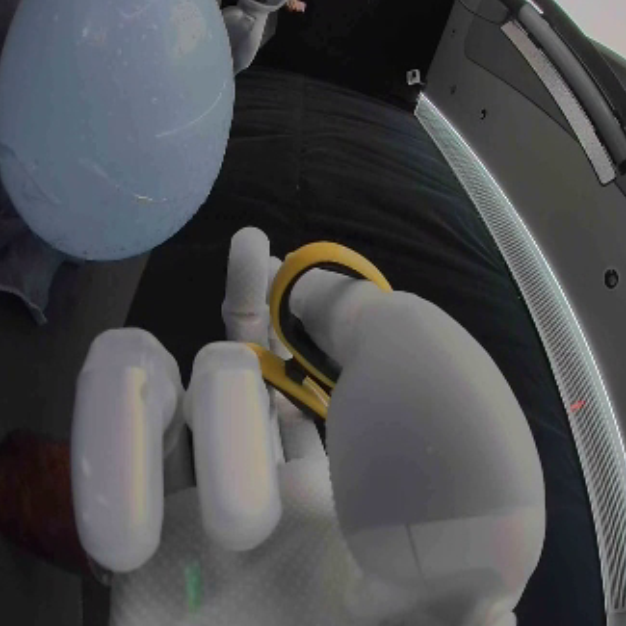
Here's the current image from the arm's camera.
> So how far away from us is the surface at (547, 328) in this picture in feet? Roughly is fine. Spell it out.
three feet
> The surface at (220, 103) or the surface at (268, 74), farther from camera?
the surface at (268, 74)
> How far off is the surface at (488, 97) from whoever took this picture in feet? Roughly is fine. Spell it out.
five feet
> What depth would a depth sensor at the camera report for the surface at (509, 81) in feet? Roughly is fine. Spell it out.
four feet
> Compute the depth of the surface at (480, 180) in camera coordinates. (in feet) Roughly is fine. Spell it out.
five feet
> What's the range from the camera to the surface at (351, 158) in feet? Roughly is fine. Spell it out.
five feet
